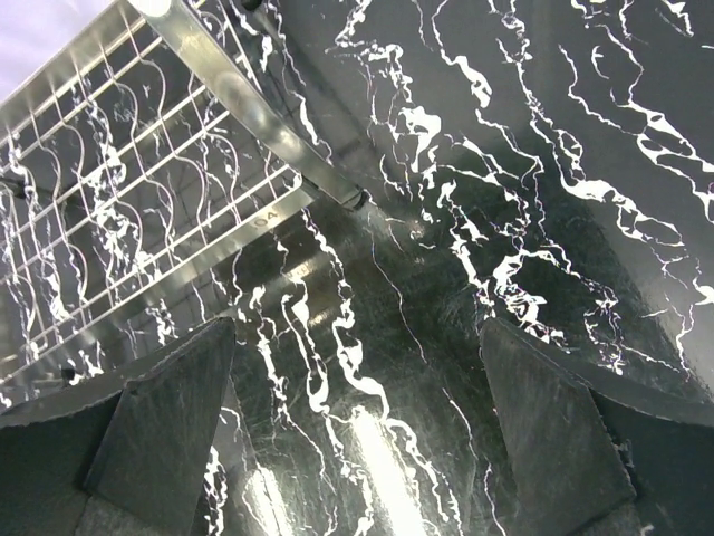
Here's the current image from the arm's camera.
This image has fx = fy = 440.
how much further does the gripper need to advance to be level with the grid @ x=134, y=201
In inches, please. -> 11.2
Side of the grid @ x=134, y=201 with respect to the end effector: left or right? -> left
